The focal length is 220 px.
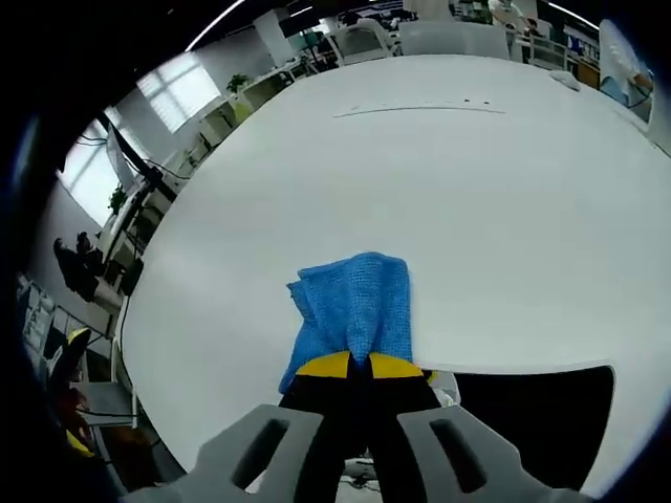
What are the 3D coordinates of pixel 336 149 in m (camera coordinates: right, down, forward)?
(-0.017, -0.141, 0.271)

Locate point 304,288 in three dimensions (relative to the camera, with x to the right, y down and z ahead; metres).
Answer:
(-0.026, 0.020, 0.129)

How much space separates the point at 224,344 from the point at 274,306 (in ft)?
0.21

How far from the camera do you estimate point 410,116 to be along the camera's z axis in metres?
0.27

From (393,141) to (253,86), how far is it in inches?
152.45

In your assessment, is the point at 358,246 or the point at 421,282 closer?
the point at 421,282

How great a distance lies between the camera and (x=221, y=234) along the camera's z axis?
0.846 ft

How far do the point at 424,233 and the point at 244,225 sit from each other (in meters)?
0.20

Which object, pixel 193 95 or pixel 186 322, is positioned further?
pixel 193 95

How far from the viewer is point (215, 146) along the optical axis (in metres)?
3.62

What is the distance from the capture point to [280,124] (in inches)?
16.51

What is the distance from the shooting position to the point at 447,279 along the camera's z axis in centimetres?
14.1

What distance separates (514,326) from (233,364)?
8.61 inches

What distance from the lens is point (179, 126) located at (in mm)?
3056

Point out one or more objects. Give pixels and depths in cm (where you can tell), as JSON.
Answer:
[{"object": "cloth", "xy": [358, 310], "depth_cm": 11.2}, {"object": "big oval white table", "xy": [472, 178], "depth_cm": 17.8}, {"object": "mirror", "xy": [534, 418]}]

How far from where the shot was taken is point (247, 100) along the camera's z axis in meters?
2.62

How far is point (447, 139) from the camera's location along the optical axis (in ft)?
0.71

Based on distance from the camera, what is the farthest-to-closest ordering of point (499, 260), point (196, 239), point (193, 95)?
point (193, 95) → point (196, 239) → point (499, 260)
